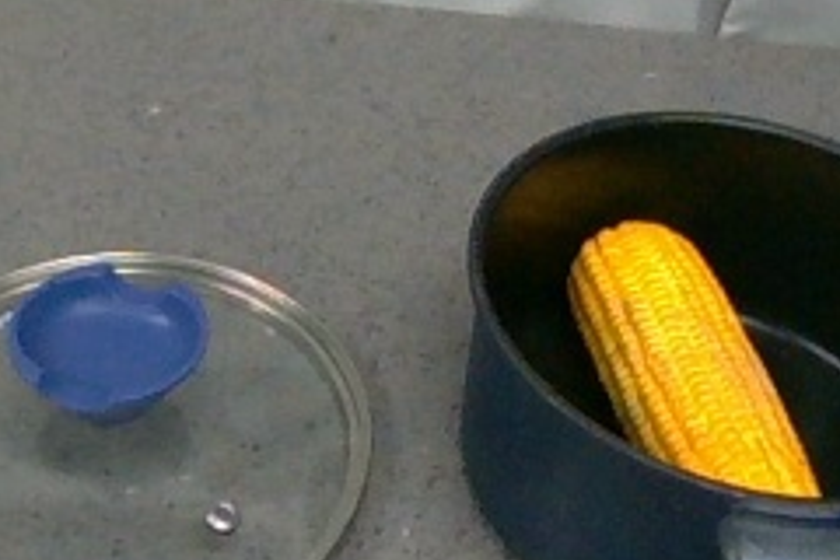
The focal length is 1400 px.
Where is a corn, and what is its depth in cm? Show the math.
Position in the image: (687, 379)
Edges: (618, 408), (750, 343)
Apparent span = √((750 − 618)² + (408 − 343)²) = 147 px
Real span ≈ 4.6 cm
Depth = focal length × real span / apparent span = 1400 × 4.6 / 147 = 43.8 cm
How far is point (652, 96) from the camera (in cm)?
66.1
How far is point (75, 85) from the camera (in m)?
0.639
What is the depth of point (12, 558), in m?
0.423
